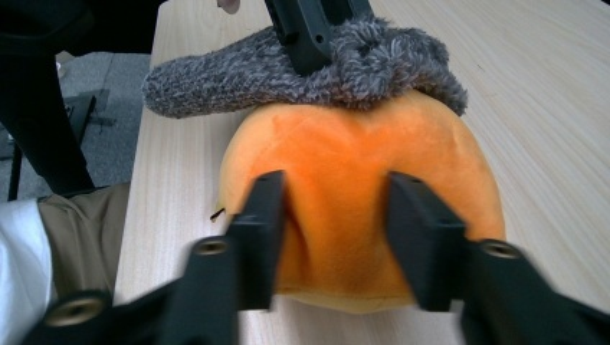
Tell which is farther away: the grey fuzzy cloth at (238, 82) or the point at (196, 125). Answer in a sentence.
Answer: The more distant is the point at (196, 125).
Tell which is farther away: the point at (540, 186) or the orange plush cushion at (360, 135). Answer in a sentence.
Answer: The more distant is the point at (540, 186).
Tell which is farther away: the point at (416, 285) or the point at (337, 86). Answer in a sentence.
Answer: The more distant is the point at (337, 86).
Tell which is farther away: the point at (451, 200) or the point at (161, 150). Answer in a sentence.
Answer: The more distant is the point at (161, 150).
